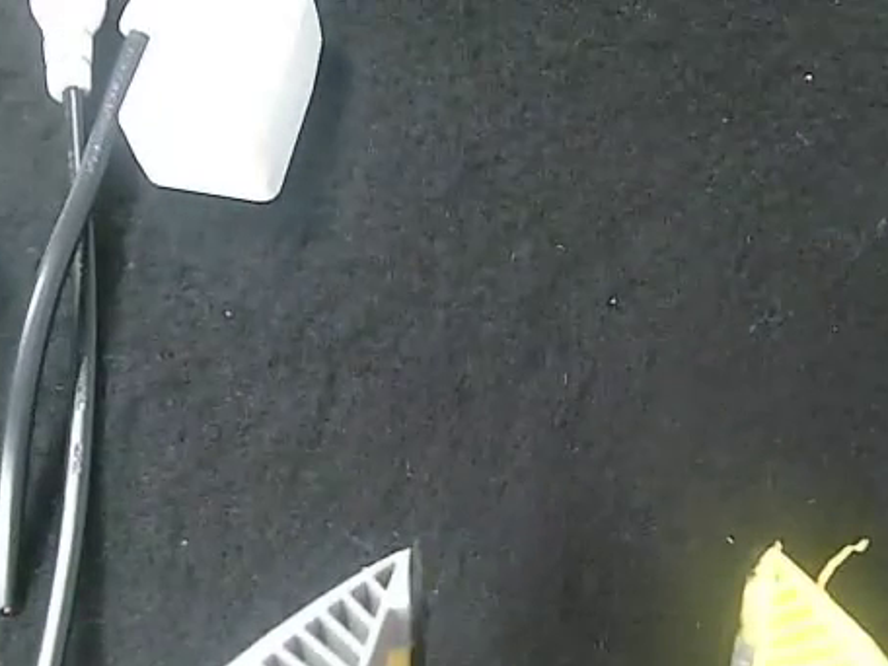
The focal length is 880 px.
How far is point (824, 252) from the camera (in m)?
0.204
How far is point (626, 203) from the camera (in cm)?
20.9
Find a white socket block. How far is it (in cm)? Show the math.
Location: (222, 86)
Edge pixels: (125, 100), (308, 100)
Apparent span = 308 − 125 = 183 px
Real span ≈ 3.9 cm
Distance from the camera = focal length × real span / apparent span = 880 × 3.9 / 183 = 18.8 cm
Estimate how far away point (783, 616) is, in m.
0.112
